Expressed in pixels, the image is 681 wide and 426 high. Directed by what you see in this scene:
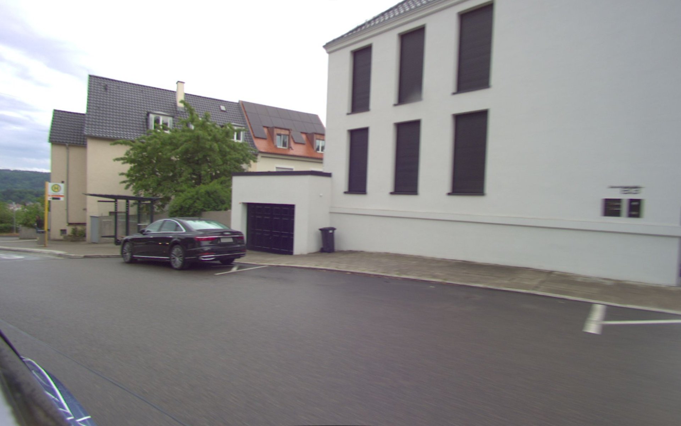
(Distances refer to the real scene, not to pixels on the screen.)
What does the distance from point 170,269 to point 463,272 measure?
8.05 metres

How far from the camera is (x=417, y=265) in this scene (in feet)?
31.3

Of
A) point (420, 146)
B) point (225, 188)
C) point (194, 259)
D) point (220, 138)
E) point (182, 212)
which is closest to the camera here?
point (194, 259)

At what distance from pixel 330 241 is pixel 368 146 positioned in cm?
368

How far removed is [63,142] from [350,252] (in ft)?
82.5

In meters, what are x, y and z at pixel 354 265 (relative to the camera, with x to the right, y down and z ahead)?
(0.52, 1.43, 9.71)

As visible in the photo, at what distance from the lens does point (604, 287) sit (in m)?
7.04

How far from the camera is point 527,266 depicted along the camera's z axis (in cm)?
900

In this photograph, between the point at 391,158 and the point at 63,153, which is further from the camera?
the point at 63,153

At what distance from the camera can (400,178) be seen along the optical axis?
11.9 metres

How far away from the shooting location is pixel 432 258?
34.9 feet

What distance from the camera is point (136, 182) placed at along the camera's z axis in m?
20.1

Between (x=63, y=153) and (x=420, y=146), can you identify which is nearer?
(x=420, y=146)

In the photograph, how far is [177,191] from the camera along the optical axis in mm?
21218

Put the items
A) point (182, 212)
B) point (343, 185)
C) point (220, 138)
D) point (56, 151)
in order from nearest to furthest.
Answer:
point (343, 185), point (182, 212), point (220, 138), point (56, 151)

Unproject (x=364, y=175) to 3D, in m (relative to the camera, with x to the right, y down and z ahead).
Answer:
(1.07, -1.29, 12.97)

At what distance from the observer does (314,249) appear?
1341 centimetres

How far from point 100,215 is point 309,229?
17.7m

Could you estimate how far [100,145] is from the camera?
23.2 meters

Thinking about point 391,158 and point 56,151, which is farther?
point 56,151

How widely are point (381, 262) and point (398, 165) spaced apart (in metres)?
3.59

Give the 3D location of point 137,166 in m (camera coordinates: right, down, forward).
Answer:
(-13.65, -3.03, 24.39)

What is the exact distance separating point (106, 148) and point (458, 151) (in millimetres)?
22889
